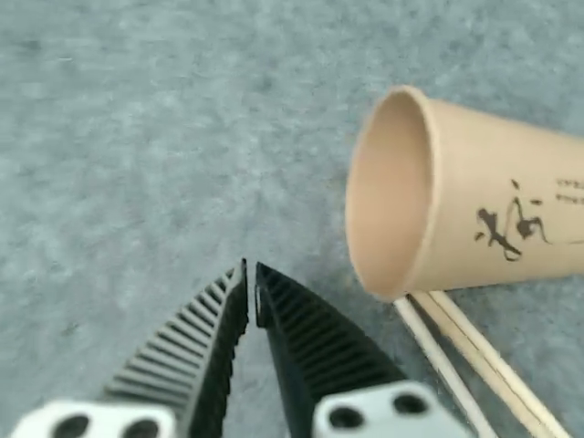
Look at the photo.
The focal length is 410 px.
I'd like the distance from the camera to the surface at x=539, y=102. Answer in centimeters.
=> 19.0 cm
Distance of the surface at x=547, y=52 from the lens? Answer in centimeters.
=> 19.3 cm
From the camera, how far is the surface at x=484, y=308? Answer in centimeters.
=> 17.6 cm
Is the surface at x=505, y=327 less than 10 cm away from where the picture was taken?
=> No
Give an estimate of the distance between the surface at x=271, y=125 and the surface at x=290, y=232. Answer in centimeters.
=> 4.8 cm
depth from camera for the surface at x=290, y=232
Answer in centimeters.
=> 17.6 cm
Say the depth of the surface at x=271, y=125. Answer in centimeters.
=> 18.1 cm
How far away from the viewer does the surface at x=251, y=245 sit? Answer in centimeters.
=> 17.5 cm
